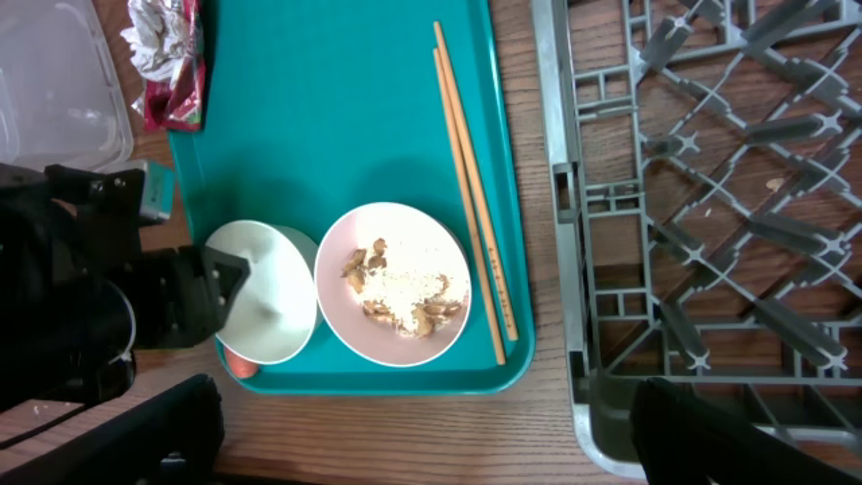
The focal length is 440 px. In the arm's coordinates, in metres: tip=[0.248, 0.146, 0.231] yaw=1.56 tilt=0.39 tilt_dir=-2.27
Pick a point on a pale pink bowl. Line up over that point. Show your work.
Pale pink bowl: pixel (391, 221)
Where the gripper would land: (528, 232)
Offset right in the picture ≈ -0.101 m
Offset up in the picture ≈ 0.005 m
Picture right, in the arm's axes = (cos(yaw), sin(yaw)) = (cos(1.56), sin(1.56)) = (0.011, 1.000)
Picture up, in the arm's axes = (-sin(yaw), cos(yaw)) = (-1.000, 0.011)
Move = offset right × picture right + offset up × picture up = -0.101 × (0.011, 1.000) + 0.005 × (-1.000, 0.011) = (-0.006, -0.101) m
Target = tip + move = (0.248, 0.146) + (-0.006, -0.101) = (0.242, 0.045) m
Distance to move = √((-0.006)² + (-0.101)²) = 0.101 m
Lined up before moving (within 0.02 m)? 0.101 ≥ 0.02, so no
